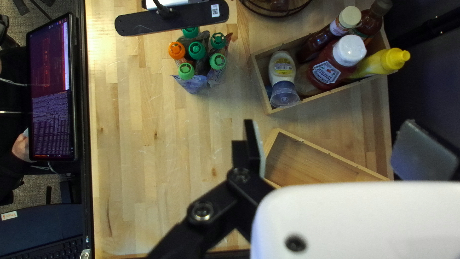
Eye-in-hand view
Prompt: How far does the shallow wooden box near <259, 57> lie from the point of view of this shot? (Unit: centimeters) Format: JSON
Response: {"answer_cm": 60.9}

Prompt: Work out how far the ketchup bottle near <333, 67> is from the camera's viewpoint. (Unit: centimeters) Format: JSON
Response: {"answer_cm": 49.4}

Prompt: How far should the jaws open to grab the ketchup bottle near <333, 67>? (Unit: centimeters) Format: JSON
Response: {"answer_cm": 7.2}

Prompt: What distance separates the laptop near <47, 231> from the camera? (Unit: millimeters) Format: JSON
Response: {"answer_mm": 807}

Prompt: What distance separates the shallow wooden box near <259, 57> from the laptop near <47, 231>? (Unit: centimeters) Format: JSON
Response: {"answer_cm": 84.8}

